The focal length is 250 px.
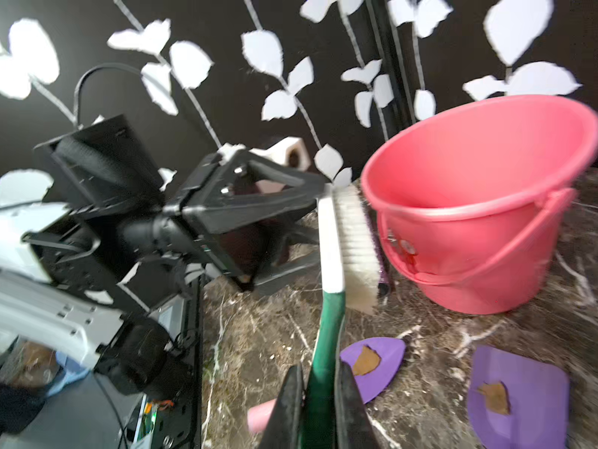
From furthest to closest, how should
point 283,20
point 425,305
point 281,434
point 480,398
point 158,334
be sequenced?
point 283,20
point 158,334
point 425,305
point 480,398
point 281,434

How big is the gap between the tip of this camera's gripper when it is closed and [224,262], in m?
0.12

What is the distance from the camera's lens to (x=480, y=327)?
11.28 inches

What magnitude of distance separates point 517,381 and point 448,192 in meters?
0.23

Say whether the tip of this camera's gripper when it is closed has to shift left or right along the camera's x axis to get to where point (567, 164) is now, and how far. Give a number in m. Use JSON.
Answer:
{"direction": "right", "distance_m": 0.197}

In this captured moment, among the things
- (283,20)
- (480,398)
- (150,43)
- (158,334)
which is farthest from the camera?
(283,20)

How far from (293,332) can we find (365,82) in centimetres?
62.4

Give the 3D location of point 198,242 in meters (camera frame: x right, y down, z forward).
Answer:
(-0.069, 0.012, 0.180)

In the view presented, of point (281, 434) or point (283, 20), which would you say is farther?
point (283, 20)

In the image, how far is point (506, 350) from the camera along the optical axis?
259 millimetres

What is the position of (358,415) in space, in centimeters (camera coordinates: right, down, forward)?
(1.6, 4.8, 6.5)

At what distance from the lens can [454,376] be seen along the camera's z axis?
265mm

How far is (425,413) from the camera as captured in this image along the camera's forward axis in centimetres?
25.5

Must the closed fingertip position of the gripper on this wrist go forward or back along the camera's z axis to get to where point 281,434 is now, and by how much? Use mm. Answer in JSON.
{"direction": "back", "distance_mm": 32}

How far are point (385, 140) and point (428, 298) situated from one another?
21.48 inches

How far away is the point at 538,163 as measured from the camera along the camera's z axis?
262 mm

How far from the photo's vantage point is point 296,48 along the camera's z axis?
0.61 m

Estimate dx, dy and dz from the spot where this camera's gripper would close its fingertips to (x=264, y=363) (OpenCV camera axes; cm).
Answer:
(-6.1, 15.4, 30.8)

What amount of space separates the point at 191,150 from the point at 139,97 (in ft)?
0.43

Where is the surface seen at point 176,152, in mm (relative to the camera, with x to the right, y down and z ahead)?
(-279, -155, 605)

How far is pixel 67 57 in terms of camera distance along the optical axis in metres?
0.50

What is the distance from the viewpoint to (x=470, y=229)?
209mm

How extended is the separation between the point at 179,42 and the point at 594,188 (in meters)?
0.76

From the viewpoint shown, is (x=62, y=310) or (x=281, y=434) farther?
(x=62, y=310)

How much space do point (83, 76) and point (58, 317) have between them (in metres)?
0.42

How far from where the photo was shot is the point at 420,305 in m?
0.34

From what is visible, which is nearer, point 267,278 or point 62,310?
point 267,278
